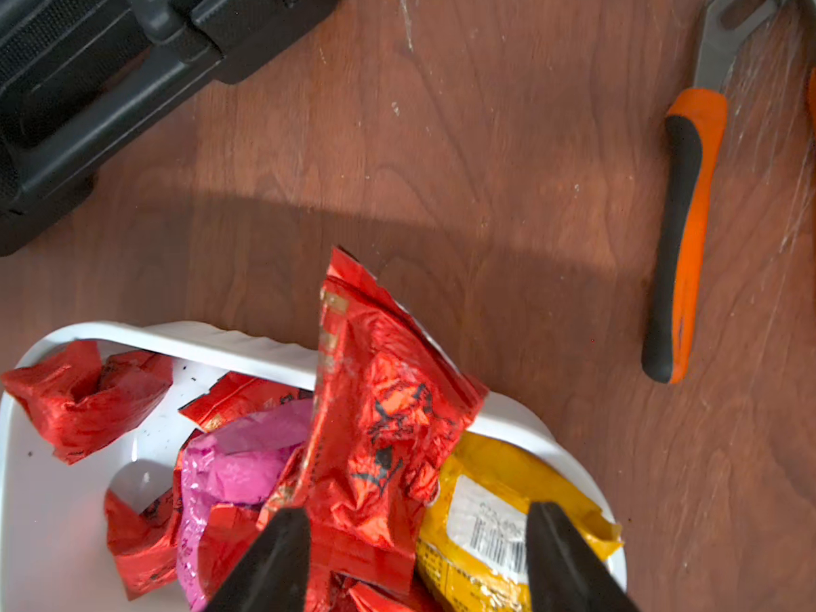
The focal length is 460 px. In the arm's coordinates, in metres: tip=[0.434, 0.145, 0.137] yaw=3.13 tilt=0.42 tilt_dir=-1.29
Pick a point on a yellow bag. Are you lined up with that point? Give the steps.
Yellow bag: pixel (494, 477)
Spot straight below the gripper: (440, 457)
Offset right in the image ≈ 0.016 m
Offset up in the image ≈ -0.011 m
Image right, in the arm's axes = (cos(yaw), sin(yaw)) = (cos(3.13), sin(3.13)) = (-1.000, 0.012)
Image up, in the arm's axes = (-sin(yaw), cos(yaw)) = (-0.012, -1.000)
Move = offset right × image right + offset up × image up = 0.016 × (-1.000, 0.012) + (-0.011) × (-0.012, -1.000) = (-0.016, 0.011) m
Goal = tip + move = (0.434, 0.145) + (-0.016, 0.011) = (0.418, 0.156) m
Distance to move = √((-0.016)² + 0.011²) = 0.019 m
Lined up (within 0.02 m)? 0.019 < 0.02, so yes
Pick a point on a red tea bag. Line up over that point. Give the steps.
Red tea bag: pixel (83, 398)
Spot straight below the gripper: (440, 457)
Offset right in the image ≈ -0.145 m
Offset up in the image ≈ -0.003 m
Image right, in the arm's axes = (cos(yaw), sin(yaw)) = (cos(3.13), sin(3.13)) = (-1.000, 0.012)
Image up, in the arm's axes = (-sin(yaw), cos(yaw)) = (-0.012, -1.000)
Move = offset right × image right + offset up × image up = -0.145 × (-1.000, 0.012) + (-0.003) × (-0.012, -1.000) = (0.145, 0.001) m
Goal = tip + move = (0.434, 0.145) + (0.145, 0.001) = (0.579, 0.146) m
Distance to move = √(0.145² + 0.001²) = 0.145 m
Already lined up (within 0.02 m)? 0.145 ≥ 0.02, so no
